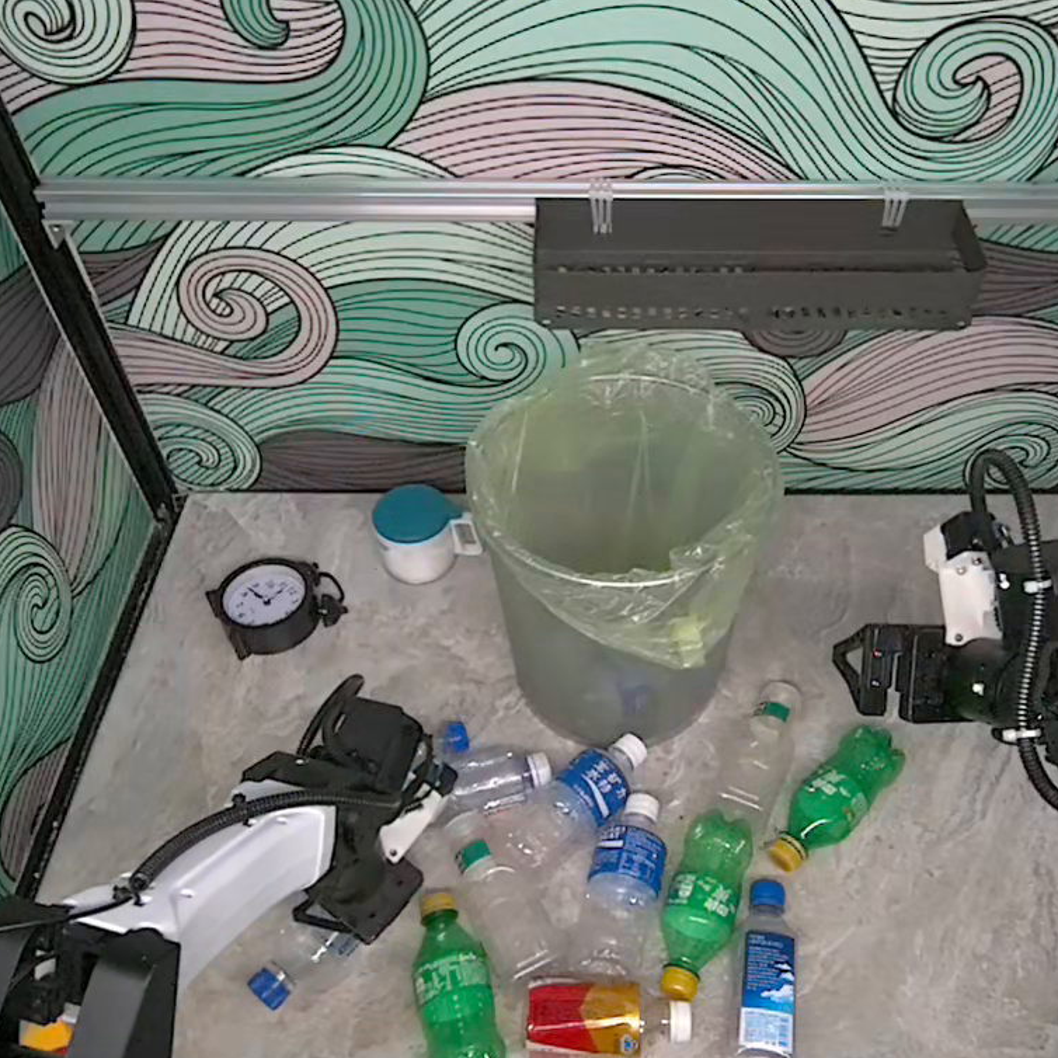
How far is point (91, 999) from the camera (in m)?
0.438
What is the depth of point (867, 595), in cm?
113.8
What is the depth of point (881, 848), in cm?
94.7
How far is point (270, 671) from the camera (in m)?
1.078
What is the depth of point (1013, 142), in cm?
94.5
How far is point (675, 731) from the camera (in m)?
1.014
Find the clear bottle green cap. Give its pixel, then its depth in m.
(750, 778), 1.004 m
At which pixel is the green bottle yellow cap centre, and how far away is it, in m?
(702, 895), 0.851 m
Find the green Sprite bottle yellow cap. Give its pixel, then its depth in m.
(453, 980), 0.808 m
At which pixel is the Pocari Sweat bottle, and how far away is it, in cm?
(629, 869), 87.3 cm
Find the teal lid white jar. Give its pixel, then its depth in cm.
(420, 531), 110.1 cm
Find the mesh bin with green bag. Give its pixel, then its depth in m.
(606, 483), 1.007 m
